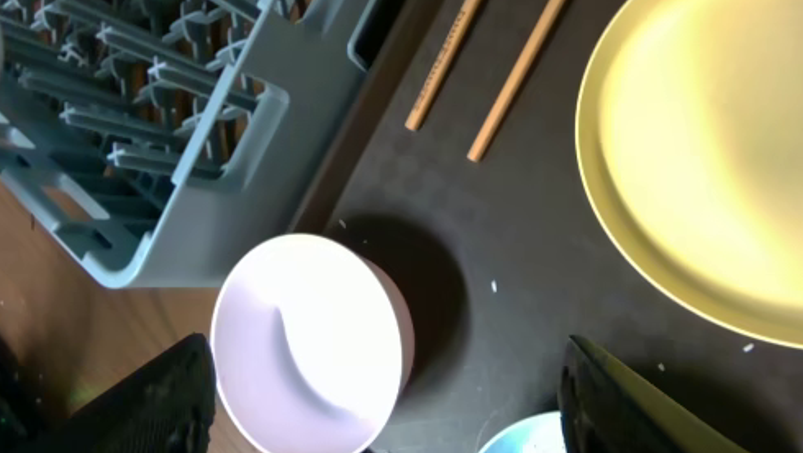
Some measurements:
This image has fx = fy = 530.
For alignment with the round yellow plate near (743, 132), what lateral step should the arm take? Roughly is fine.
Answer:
Right by 6 inches
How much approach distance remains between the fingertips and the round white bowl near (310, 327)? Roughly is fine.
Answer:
Around 7 inches
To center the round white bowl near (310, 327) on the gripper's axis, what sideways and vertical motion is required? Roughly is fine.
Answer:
Left by 2 inches / down by 6 inches
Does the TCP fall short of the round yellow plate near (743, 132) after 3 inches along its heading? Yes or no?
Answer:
Yes
